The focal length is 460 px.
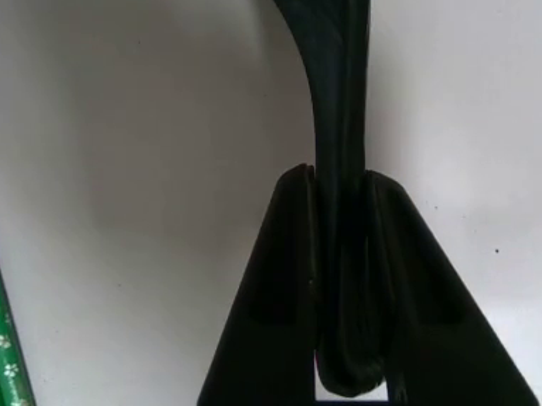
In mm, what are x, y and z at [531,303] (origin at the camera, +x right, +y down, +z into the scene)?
(101, 39, 173)

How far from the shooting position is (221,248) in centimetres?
16.5

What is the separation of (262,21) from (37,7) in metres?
0.071

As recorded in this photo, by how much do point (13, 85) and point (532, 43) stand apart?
0.178 m

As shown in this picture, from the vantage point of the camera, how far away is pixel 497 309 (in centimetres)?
17.2

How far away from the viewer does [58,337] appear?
164mm

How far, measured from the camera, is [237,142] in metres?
0.161

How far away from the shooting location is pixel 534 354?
0.573ft

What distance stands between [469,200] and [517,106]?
0.127 feet

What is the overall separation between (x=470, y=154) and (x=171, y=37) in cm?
11.3

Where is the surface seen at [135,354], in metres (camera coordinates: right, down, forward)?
(-0.047, 0.053, 0.166)

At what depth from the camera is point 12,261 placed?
161 millimetres

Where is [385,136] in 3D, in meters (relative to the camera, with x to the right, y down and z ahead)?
(0.041, -0.024, 0.162)

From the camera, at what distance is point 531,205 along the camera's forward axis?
170mm

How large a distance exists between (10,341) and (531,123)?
19.8 cm

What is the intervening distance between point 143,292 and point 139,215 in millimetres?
27

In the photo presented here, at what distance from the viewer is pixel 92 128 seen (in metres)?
0.159

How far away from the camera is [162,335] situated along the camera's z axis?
0.166 m
